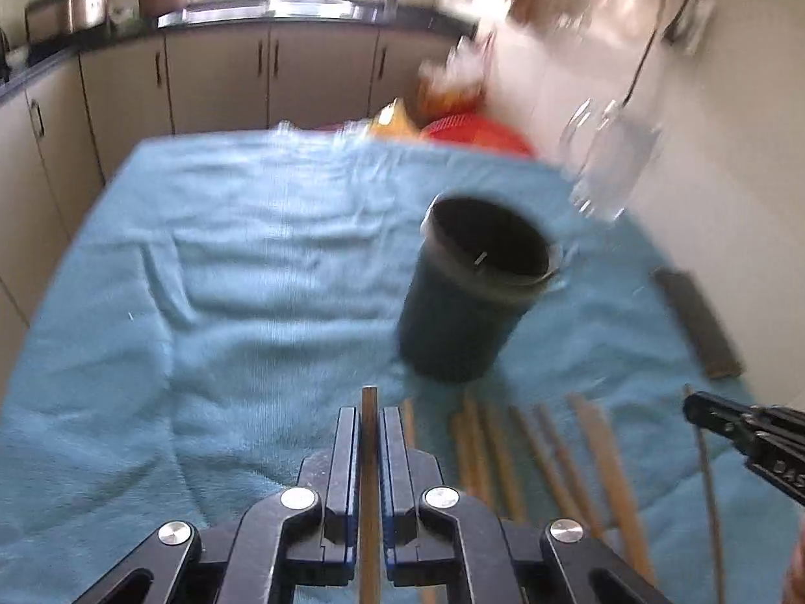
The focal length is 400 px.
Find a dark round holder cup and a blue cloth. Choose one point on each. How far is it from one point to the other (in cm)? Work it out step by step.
Dark round holder cup: at (457, 326), depth ≈ 22.6 cm
Blue cloth: at (227, 297), depth ≈ 29.1 cm
Difference across the image ≈ 16.0 cm
Depth difference = 29.1 - 22.6 = 6.5 cm
Distance = √(difference across the image² + depth difference²) = √(16.0² + 6.5²) = 17.3 cm
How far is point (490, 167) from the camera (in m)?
0.51
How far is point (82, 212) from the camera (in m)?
1.20
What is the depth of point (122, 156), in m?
1.29
